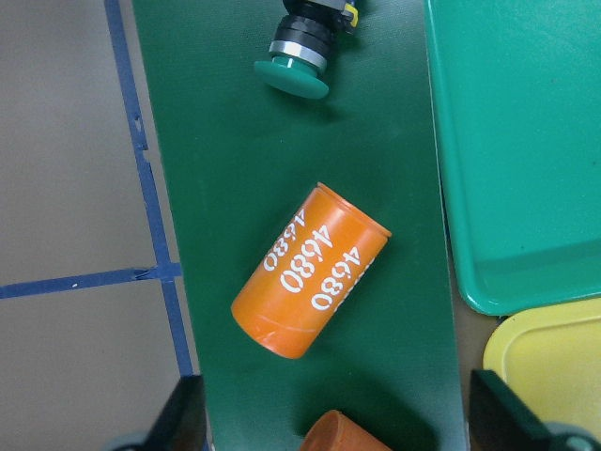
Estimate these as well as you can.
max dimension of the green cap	3.8 centimetres
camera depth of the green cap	20.6 centimetres
